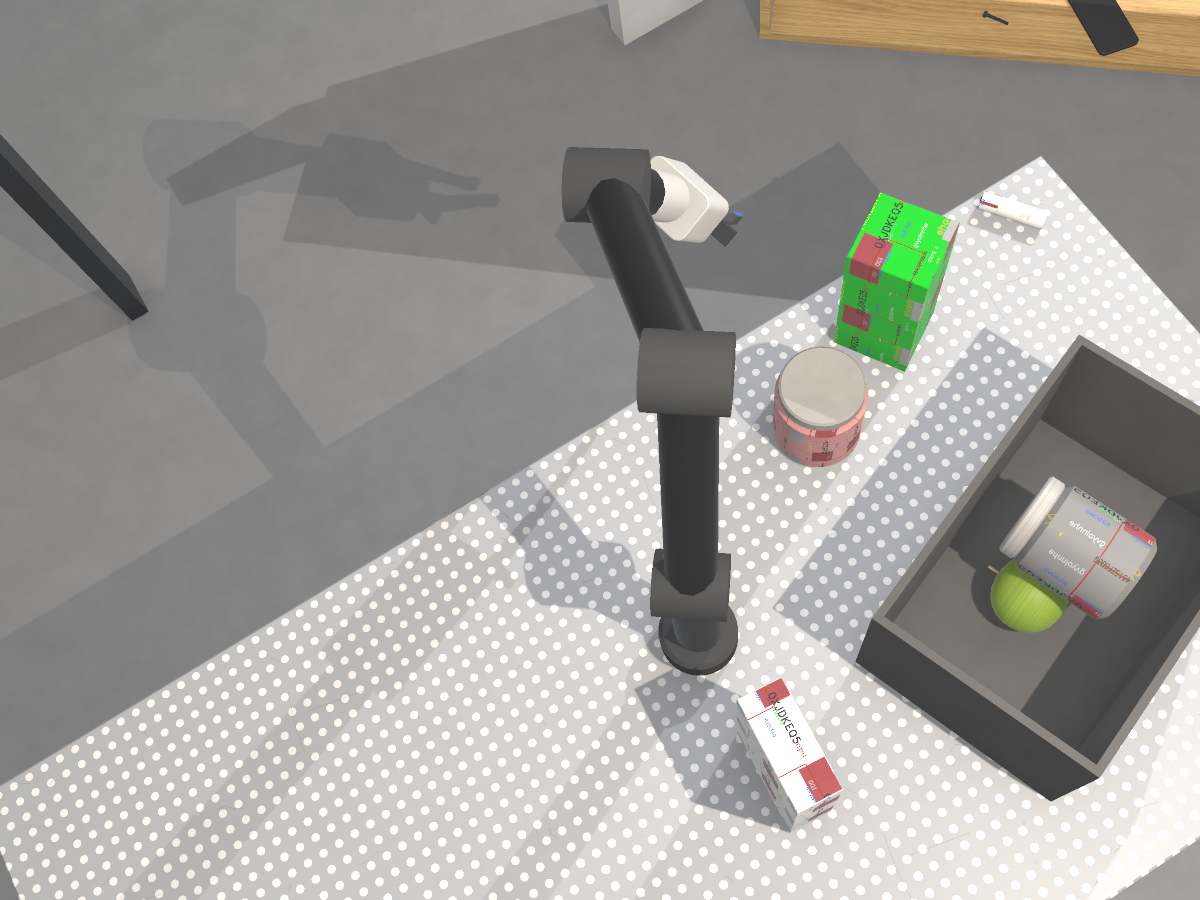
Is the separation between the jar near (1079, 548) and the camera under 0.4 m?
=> No.
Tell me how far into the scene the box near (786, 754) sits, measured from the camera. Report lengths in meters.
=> 1.009 m.
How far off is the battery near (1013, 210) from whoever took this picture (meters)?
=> 1.323 m.
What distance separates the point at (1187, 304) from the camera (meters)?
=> 2.055 m.
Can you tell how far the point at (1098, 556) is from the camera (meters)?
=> 1.069 m.
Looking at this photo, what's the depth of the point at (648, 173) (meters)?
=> 0.983 m.
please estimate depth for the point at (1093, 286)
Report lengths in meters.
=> 1.304 m.
